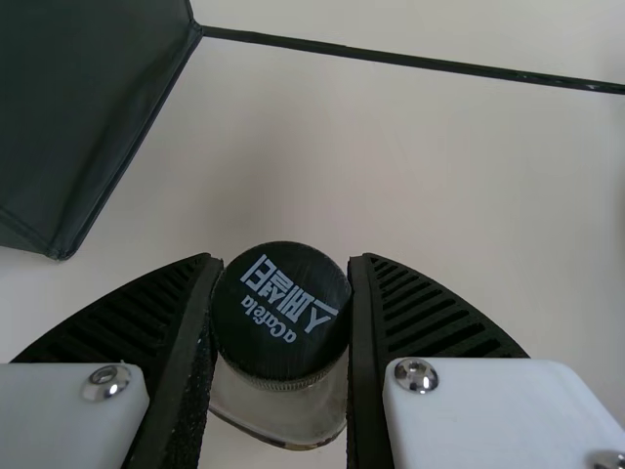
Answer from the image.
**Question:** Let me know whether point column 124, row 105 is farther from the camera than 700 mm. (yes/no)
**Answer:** no

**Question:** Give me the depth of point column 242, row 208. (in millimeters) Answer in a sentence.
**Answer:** The depth of point column 242, row 208 is 310 mm.

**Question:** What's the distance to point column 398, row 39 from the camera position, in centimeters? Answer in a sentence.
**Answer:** Seen from the camera, point column 398, row 39 lies at a depth of 40.4 cm.

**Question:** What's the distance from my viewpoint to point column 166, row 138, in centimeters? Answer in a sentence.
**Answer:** Point column 166, row 138 lies at roughly 34.5 cm from the camera.

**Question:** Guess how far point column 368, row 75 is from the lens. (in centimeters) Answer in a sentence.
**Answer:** The camera sees point column 368, row 75 at a depth of 37.9 cm.

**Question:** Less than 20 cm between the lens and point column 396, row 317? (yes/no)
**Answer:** yes

